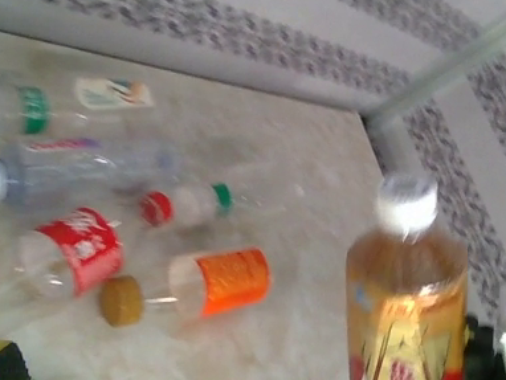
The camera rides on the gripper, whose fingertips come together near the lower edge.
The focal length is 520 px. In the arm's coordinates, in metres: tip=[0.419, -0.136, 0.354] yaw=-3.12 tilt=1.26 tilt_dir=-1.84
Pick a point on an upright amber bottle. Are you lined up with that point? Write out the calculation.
Upright amber bottle: pixel (407, 309)
Where the gripper would land if lowered straight down: below the image
Error right in the image ~ 0.148 m
Error up in the image ~ 0.087 m
Image right, in the arm's axes = (cos(yaw), sin(yaw)) = (cos(-3.12), sin(-3.12)) = (-1.000, -0.022)
Image up, in the arm's axes = (-sin(yaw), cos(yaw)) = (0.022, -1.000)
Move = error right * image right + error up * image up = 0.148 * (-1.000, -0.022) + 0.087 * (0.022, -1.000) = (-0.146, -0.090) m
New position = tip + move = (0.419, -0.136) + (-0.146, -0.090) = (0.273, -0.226) m
Distance to move = sqrt((-0.146)**2 + (-0.090)**2) = 0.172 m
Lined up (within 0.02 m)? 0.172 >= 0.02, so no
